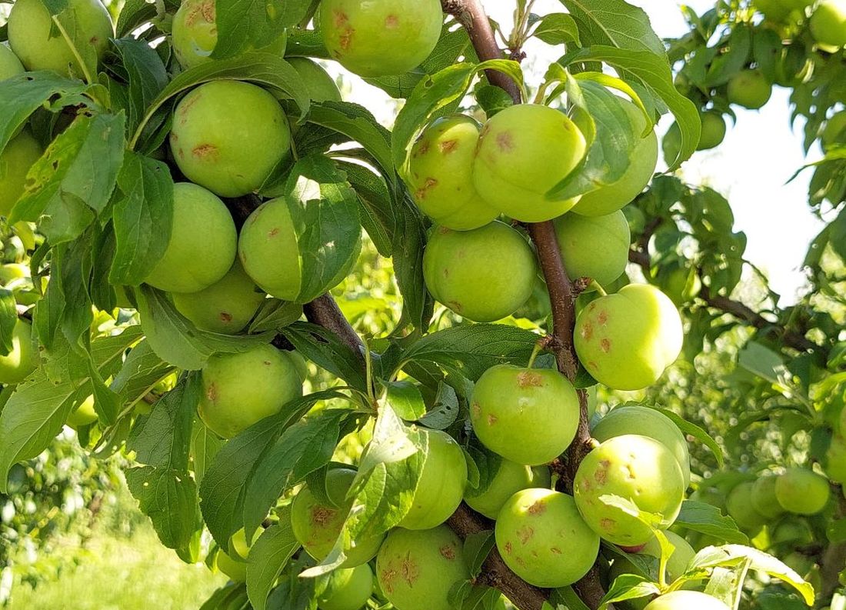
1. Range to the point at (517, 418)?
around 44.8 cm
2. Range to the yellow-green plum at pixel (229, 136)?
around 44.9 cm
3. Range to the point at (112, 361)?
around 55.5 cm
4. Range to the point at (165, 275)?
around 45.3 cm
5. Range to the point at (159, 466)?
around 52.0 cm
